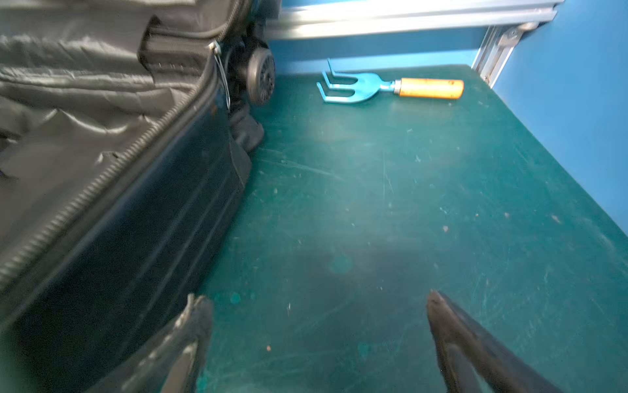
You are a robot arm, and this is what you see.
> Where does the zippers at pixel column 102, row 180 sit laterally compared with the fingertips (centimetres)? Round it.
left: 9 cm
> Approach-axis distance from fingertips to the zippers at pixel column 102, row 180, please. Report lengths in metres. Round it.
0.02 m
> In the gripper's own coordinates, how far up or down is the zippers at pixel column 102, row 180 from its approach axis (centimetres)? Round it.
up: 5 cm
